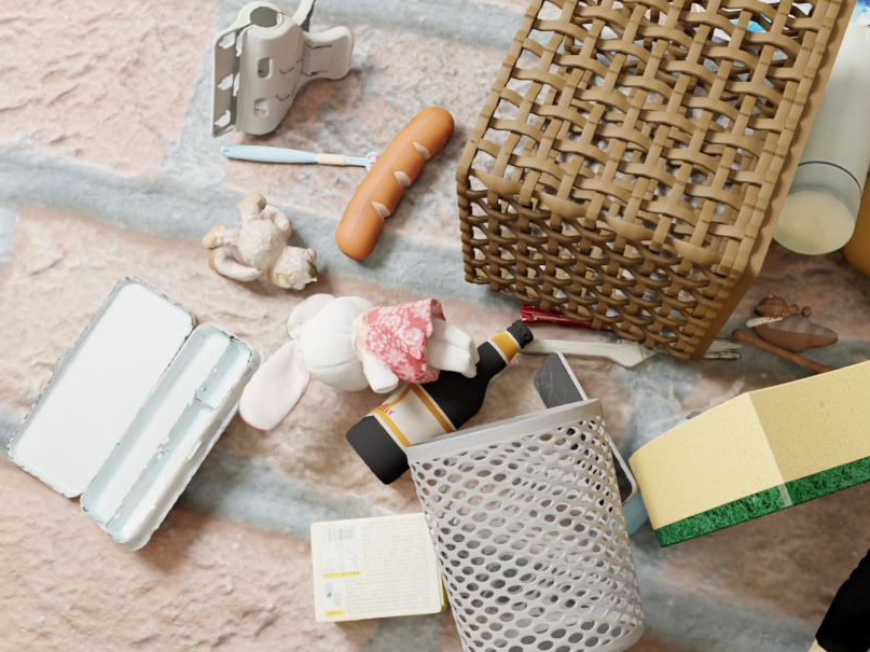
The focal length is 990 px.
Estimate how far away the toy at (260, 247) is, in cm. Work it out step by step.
Endpoints: (239, 201), (315, 281)
Physical span ≈ 10.0 cm
Apparent span = √((315 − 239)² + (281 − 201)²) = 110 px
Depth = focal length × physical span ÷ apparent span = 990 × 10.0 ÷ 110 = 90.0 cm
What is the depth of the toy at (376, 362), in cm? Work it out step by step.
Endpoints: (238, 408), (475, 344)
Physical span ≈ 20.5 cm
Apparent span = √((475 − 238)² + (408 − 344)²) = 245 px
Depth = focal length × physical span ÷ apparent span = 990 × 20.5 ÷ 245 = 82.8 cm
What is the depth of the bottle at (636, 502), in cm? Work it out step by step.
Endpoints: (691, 411), (630, 535)
Physical span ≈ 11.7 cm
Apparent span = √((691 − 630)² + (535 − 411)²) = 138 px
Depth = focal length × physical span ÷ apparent span = 990 × 11.7 ÷ 138 = 83.9 cm
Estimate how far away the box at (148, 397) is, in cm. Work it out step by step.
Endpoints: (226, 331), (97, 526)
Physical span ≈ 20.9 cm
Apparent span = √((226 − 97)² + (526 − 331)²) = 234 px
Depth = focal length × physical span ÷ apparent span = 990 × 20.9 ÷ 234 = 88.4 cm
